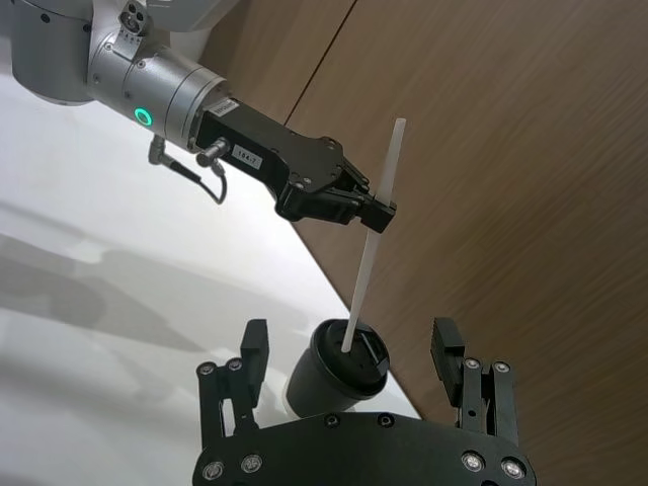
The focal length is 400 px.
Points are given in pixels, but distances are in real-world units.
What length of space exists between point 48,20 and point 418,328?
0.491 metres

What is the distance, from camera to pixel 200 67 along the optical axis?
269 millimetres

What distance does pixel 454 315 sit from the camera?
0.506 metres

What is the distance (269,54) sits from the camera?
2.473 ft

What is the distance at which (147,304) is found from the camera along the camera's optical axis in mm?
433

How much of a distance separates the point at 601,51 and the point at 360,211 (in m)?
0.325

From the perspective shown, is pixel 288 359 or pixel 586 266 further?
pixel 288 359

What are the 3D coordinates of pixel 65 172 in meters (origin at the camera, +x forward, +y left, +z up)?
(0.510, 0.337, 0.091)

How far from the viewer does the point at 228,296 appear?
50.2 cm

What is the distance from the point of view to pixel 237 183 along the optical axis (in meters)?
0.707

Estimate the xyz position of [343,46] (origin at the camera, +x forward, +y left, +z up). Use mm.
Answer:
(629, -29, 313)

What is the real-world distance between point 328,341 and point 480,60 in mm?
379

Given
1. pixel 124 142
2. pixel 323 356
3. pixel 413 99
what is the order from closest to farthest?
pixel 323 356 → pixel 413 99 → pixel 124 142

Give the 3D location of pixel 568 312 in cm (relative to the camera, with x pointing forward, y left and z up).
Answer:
(41.7, -25.6, -7.3)

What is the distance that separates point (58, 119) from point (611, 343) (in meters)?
0.750

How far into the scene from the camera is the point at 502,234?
0.462m

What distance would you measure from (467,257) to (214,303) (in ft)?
1.036

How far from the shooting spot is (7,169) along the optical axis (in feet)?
1.538

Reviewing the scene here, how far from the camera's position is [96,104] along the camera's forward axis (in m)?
0.649

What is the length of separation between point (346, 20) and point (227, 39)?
350 mm

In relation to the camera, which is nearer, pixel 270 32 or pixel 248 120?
pixel 248 120

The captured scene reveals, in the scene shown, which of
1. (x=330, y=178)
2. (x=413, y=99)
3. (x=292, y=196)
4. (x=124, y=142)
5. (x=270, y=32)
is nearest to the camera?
(x=292, y=196)

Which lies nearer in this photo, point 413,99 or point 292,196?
point 292,196
